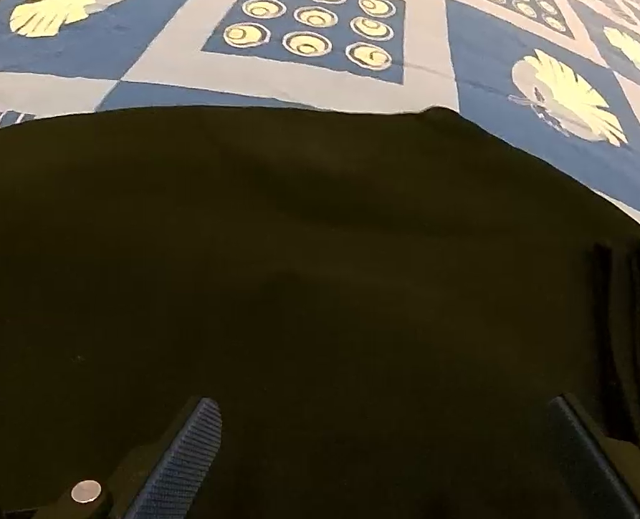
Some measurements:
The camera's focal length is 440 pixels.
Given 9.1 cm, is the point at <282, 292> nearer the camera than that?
Nope.
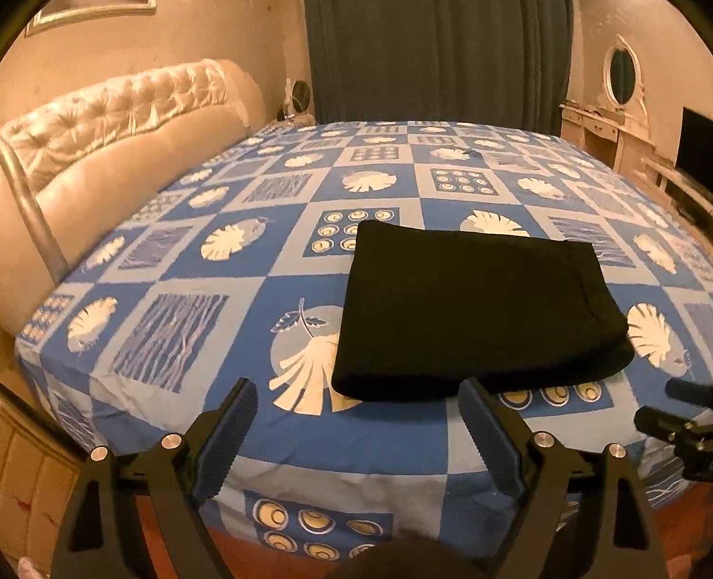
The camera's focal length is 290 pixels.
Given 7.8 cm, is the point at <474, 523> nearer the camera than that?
Nope.
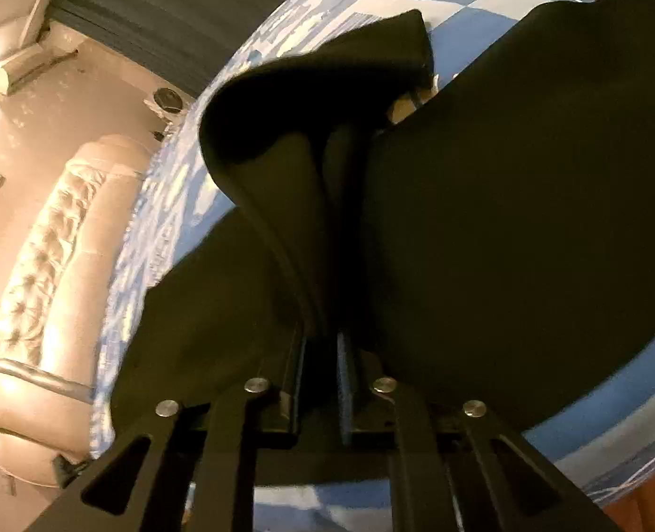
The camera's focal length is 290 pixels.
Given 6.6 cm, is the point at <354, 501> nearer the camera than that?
Nope.
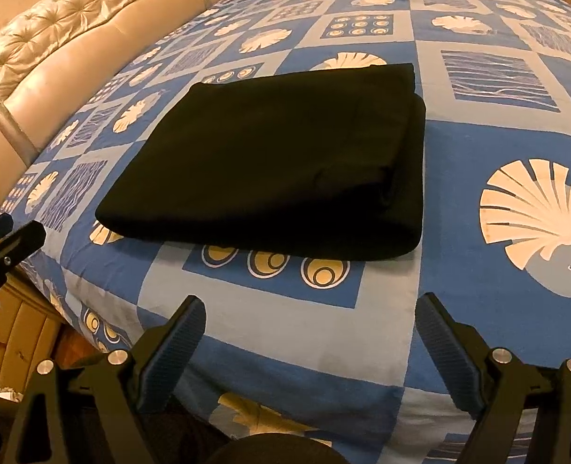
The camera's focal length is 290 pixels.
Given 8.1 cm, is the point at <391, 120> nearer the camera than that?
Nope.
